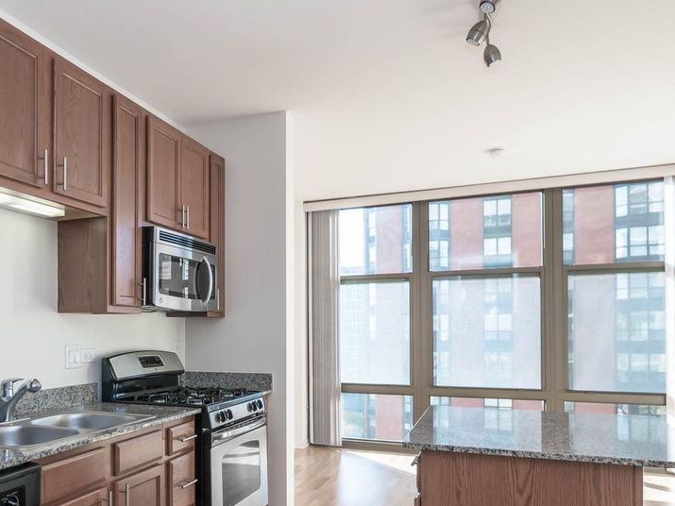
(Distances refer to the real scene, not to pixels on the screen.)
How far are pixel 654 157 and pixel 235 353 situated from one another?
12.5 ft

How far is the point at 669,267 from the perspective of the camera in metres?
5.96

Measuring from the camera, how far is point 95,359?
3.13 m

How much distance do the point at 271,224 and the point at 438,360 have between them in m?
2.99

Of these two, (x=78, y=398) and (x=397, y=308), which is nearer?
(x=78, y=398)

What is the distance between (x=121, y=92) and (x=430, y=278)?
3925 mm

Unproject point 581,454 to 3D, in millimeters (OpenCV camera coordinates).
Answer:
(695, 607, 1909)

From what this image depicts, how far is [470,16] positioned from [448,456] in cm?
195

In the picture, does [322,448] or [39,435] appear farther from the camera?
[322,448]

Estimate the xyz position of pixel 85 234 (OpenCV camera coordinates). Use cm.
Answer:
(-125, -10, 284)

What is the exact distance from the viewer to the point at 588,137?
5.00 meters

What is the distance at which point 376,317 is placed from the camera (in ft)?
21.4

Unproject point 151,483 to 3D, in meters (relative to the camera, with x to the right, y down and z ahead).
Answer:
(-0.79, 0.99, 2.38)

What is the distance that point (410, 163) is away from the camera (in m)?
5.41

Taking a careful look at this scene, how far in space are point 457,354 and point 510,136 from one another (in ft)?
7.55

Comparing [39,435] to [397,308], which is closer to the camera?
[39,435]

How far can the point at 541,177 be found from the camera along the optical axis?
20.1 ft

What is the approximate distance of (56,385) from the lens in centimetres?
276

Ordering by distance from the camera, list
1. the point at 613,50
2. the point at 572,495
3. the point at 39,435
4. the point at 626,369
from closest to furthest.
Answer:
the point at 572,495 → the point at 39,435 → the point at 613,50 → the point at 626,369

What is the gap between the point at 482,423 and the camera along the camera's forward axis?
2.50 metres

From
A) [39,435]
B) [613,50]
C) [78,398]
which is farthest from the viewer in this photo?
[613,50]

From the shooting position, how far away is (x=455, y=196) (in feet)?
20.7

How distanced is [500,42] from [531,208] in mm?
3230
